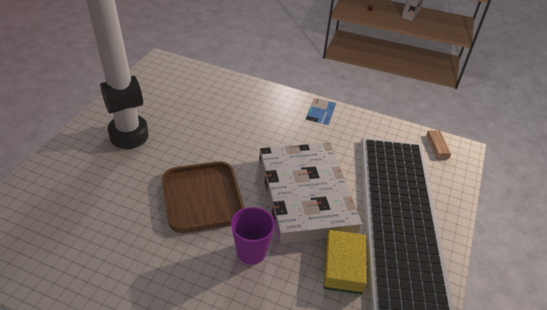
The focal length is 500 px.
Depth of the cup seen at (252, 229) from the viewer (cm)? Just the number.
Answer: 85.5
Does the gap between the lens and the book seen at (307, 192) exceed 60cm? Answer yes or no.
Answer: Yes.
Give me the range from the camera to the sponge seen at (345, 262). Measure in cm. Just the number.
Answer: 81.6
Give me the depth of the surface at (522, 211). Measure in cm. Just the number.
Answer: 206.1
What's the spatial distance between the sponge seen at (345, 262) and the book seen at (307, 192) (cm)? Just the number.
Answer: 15.8
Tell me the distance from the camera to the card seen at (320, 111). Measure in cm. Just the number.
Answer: 115.2
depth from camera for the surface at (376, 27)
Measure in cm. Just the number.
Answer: 259.5
